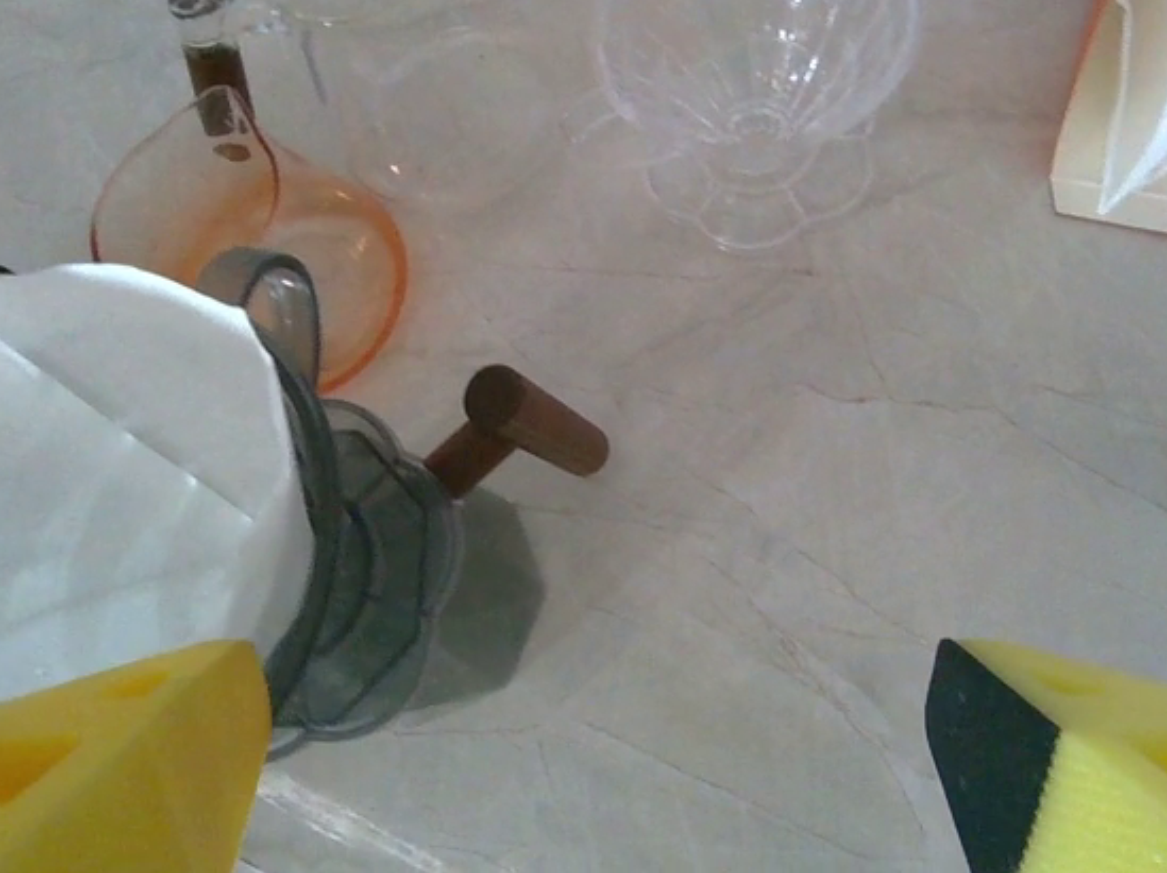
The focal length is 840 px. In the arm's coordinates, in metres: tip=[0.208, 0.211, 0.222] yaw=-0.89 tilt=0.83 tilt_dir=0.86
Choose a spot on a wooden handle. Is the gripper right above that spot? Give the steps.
Wooden handle: pixel (513, 413)
Spot straight below the gripper: (715, 680)
Offset right in the picture ≈ -0.047 m
Offset up in the picture ≈ 0.071 m
Picture right, in the arm's axes = (cos(yaw), sin(yaw)) = (cos(-0.89), sin(-0.89)) = (0.629, -0.777)
Picture up, in the arm's axes = (-sin(yaw), cos(yaw)) = (0.777, 0.629)
Move = offset right × picture right + offset up × picture up = -0.047 × (0.629, -0.777) + 0.071 × (0.777, 0.629) = (0.026, 0.081) m
New position = tip + move = (0.208, 0.211) + (0.026, 0.081) = (0.234, 0.292) m
Distance to move = √(0.026² + 0.081²) = 0.085 m
Lined up (within 0.02 m)? 0.085 ≥ 0.02, so no
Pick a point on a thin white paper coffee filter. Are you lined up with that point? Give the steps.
Thin white paper coffee filter: pixel (111, 519)
Spot straight below the gripper: (715, 680)
Offset right in the picture ≈ -0.119 m
Offset up in the picture ≈ 0.034 m
Picture right, in the arm's axes = (cos(yaw), sin(yaw)) = (cos(-0.89), sin(-0.89)) = (0.629, -0.777)
Picture up, in the arm's axes = (-sin(yaw), cos(yaw)) = (0.777, 0.629)
Move = offset right × picture right + offset up × picture up = -0.119 × (0.629, -0.777) + 0.034 × (0.777, 0.629) = (-0.048, 0.114) m
New position = tip + move = (0.208, 0.211) + (-0.048, 0.114) = (0.160, 0.325) m
Distance to move = √((-0.048)² + 0.114²) = 0.124 m
Lined up (within 0.02 m)? 0.124 ≥ 0.02, so no
